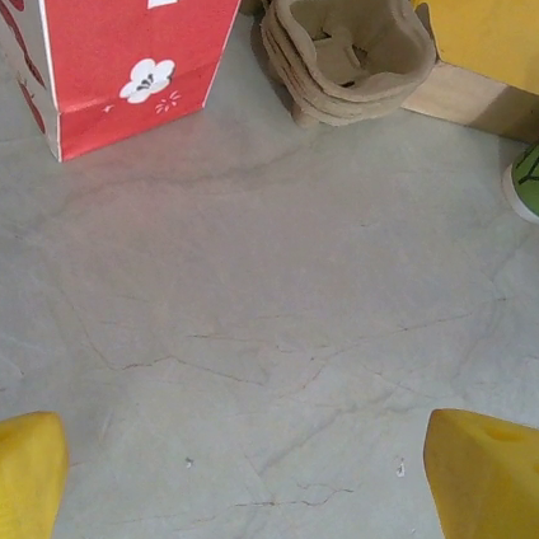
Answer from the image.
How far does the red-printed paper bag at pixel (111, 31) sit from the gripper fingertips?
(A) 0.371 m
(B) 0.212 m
(B) 0.212 m
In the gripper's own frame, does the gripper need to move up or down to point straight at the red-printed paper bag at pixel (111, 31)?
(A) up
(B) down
(A) up
